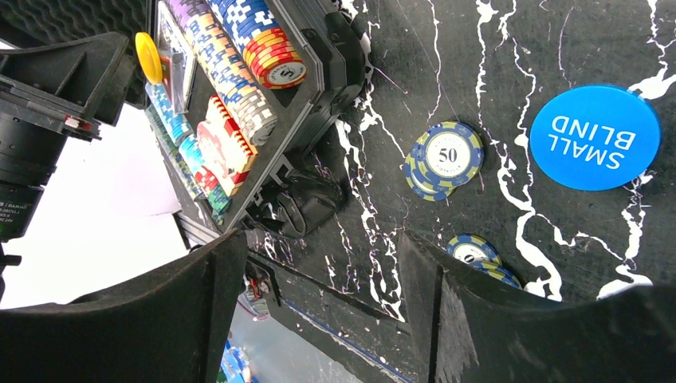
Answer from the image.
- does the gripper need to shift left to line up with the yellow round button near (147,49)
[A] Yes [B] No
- [A]
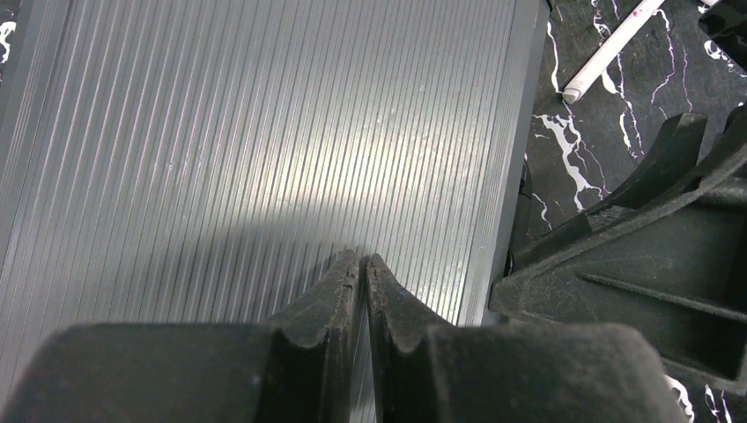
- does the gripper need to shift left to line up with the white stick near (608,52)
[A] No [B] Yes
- [A]
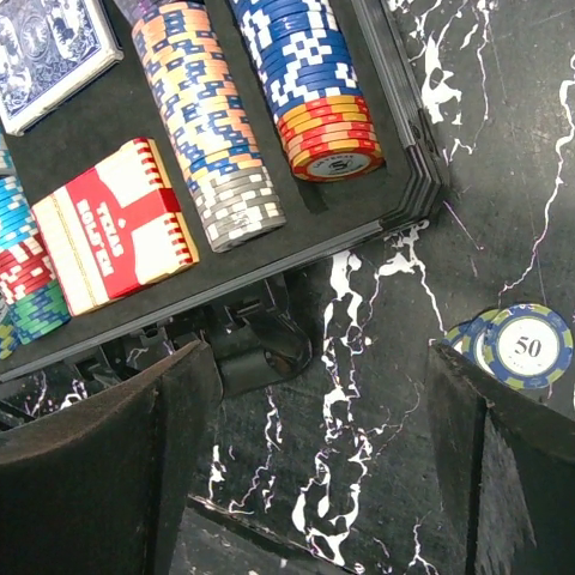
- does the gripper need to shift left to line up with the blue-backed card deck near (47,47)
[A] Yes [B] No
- [A]
